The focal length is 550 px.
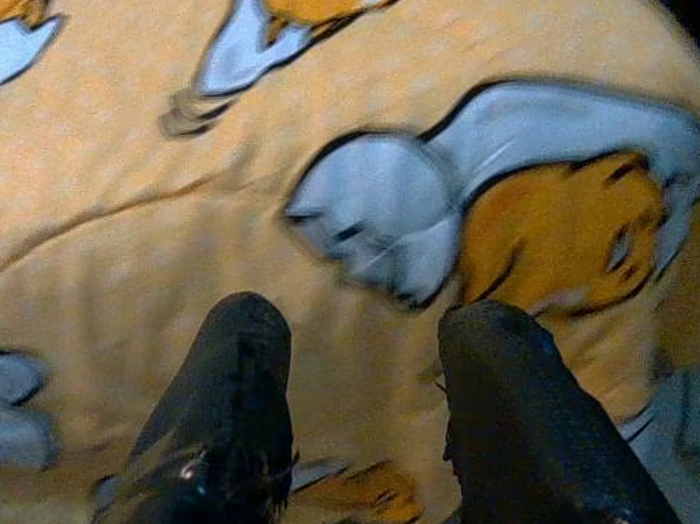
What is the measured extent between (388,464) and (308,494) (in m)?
0.099

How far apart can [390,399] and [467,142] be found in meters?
0.192

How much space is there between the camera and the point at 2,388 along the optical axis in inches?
13.76

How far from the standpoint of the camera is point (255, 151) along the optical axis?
31.7 centimetres

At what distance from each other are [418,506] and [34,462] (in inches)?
13.04

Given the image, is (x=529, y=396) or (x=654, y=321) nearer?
(x=529, y=396)

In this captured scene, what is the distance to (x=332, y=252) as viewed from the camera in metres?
0.324

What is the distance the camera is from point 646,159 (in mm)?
331

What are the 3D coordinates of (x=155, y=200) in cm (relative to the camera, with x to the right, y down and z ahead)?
(-11.3, -3.6, 31.6)

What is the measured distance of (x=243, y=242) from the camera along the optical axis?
32.0 cm

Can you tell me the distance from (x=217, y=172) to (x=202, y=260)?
0.173ft

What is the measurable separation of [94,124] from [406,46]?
0.198m

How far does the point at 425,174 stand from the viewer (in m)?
0.317

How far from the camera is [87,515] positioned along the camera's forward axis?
0.457 m

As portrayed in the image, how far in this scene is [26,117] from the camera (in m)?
0.352

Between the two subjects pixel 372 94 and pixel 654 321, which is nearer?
pixel 372 94

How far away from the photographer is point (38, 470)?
1.359ft

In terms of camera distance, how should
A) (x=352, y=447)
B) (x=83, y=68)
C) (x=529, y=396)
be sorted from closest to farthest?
1. (x=529, y=396)
2. (x=83, y=68)
3. (x=352, y=447)

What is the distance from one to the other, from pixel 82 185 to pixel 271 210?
115 millimetres

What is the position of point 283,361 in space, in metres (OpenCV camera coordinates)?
(-0.010, 0.015, 0.085)

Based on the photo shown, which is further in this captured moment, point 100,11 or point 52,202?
point 100,11

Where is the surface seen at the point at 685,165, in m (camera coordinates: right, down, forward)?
(0.202, -0.058, 0.344)

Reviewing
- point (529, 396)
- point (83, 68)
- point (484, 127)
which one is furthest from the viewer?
point (83, 68)
